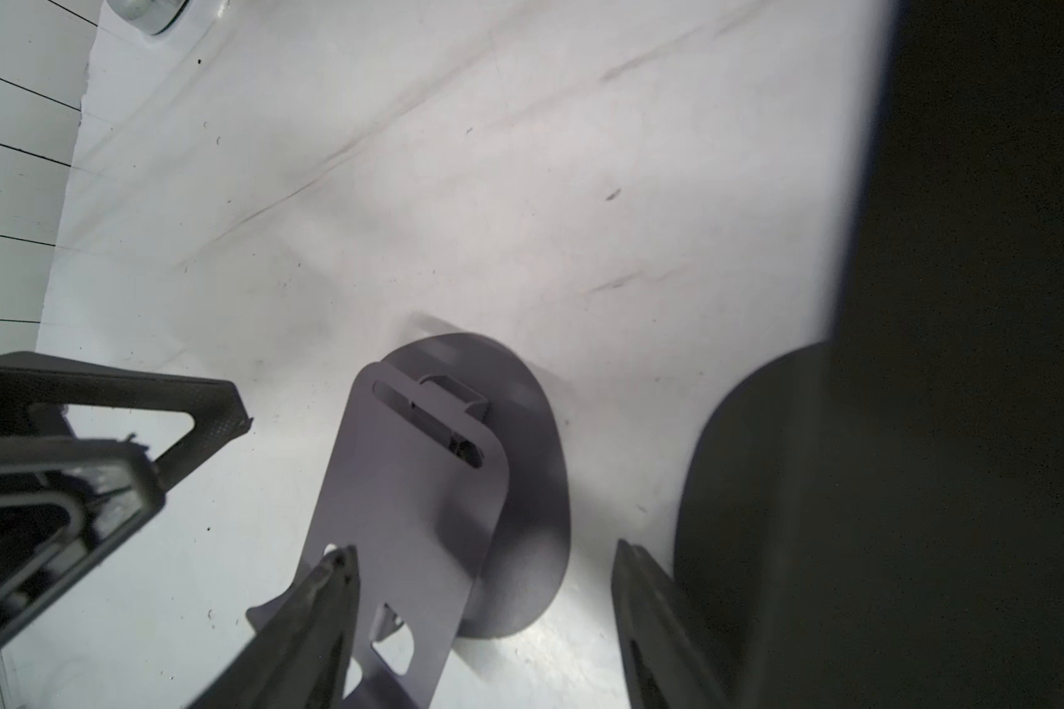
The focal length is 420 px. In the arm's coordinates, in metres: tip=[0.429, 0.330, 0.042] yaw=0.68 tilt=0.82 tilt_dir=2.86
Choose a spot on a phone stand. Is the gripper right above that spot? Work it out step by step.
Phone stand: pixel (416, 509)
Spot straight below the gripper: (526, 546)
Error right in the image ≈ -0.024 m
Error up in the image ≈ 0.009 m
Image right, in the arm's axes = (cos(yaw), sin(yaw)) = (cos(0.68), sin(0.68)) = (0.778, 0.629)
Image up, in the arm's axes = (-sin(yaw), cos(yaw)) = (-0.629, 0.778)
Move = error right * image right + error up * image up = -0.024 * (0.778, 0.629) + 0.009 * (-0.629, 0.778) = (-0.024, -0.008) m
New position = tip + move = (0.429, 0.330) + (-0.024, -0.008) = (0.405, 0.322) m
Distance to move = sqrt((-0.024)^2 + (-0.008)^2) = 0.025 m
Lined up (within 0.02 m)? 0.025 >= 0.02, so no
